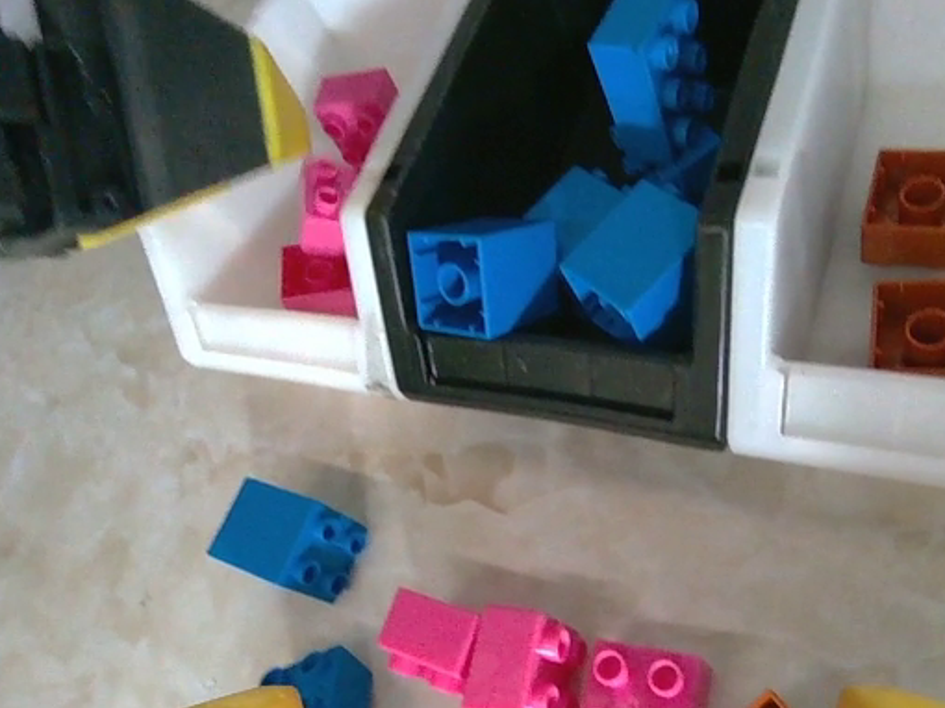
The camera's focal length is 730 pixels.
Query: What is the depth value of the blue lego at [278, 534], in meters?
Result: The camera is 0.255 m from the blue lego at [278, 534].
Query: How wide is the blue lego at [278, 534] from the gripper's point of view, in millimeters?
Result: I'd estimate 31 mm.
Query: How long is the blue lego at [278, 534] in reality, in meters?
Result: It comes to about 0.049 m.
